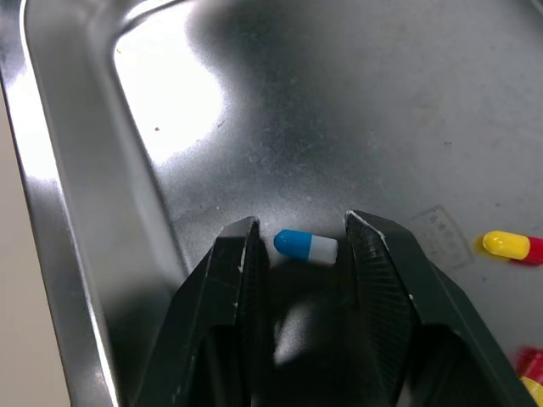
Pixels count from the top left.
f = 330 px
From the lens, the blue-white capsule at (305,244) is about 0.102 metres away.
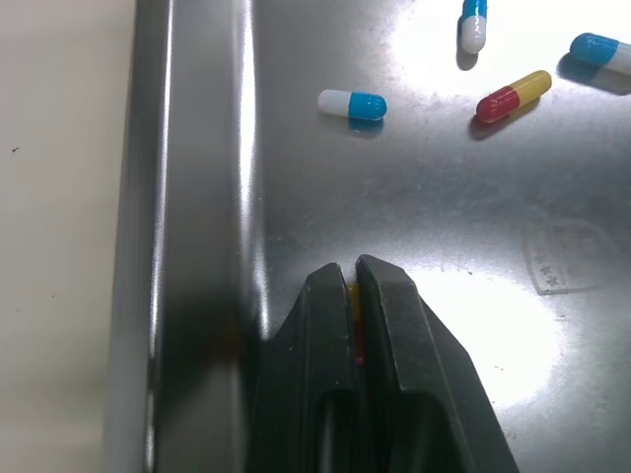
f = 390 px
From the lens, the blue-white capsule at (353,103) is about 0.112 metres away.
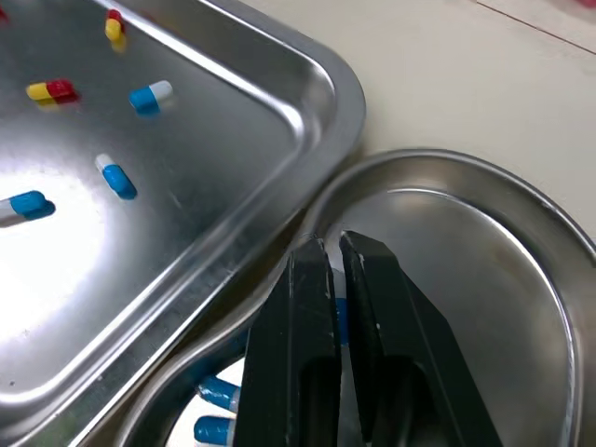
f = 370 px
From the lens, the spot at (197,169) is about 0.161 metres away.
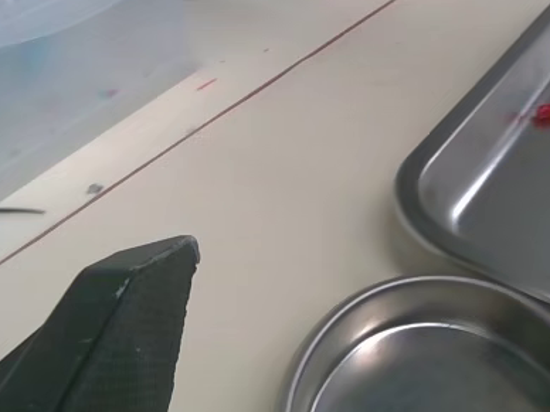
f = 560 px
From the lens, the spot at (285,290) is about 0.224 metres away.
